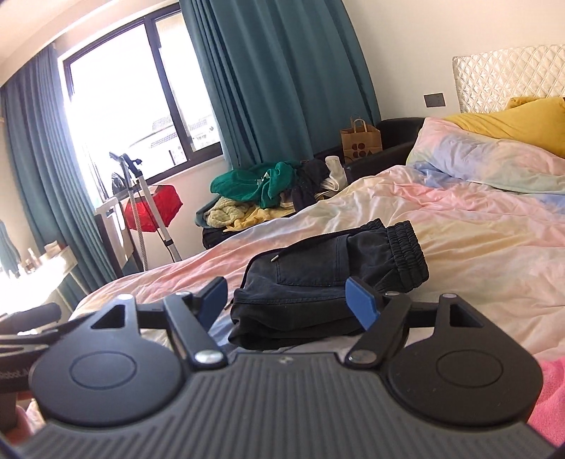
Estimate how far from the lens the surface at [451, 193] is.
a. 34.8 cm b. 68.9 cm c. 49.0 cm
b
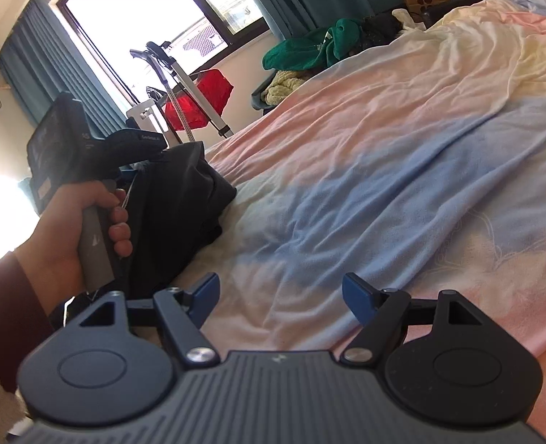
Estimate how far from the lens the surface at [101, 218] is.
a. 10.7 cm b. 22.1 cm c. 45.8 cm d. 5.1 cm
b
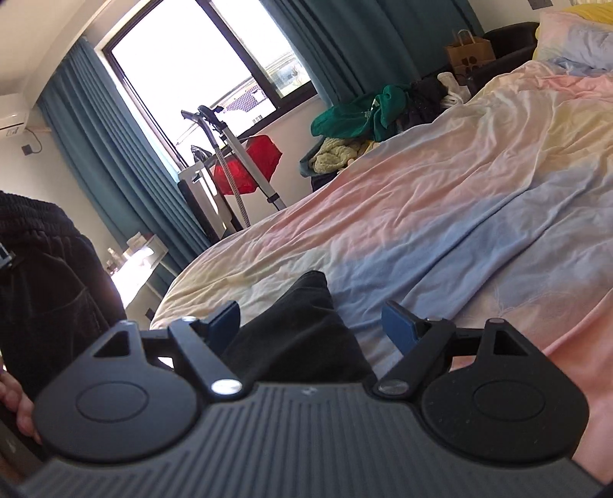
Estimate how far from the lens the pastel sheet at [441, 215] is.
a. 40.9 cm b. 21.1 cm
a
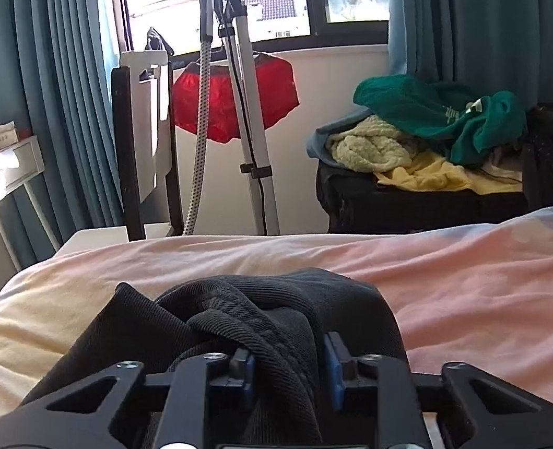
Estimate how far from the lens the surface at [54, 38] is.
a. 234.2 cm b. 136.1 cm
b
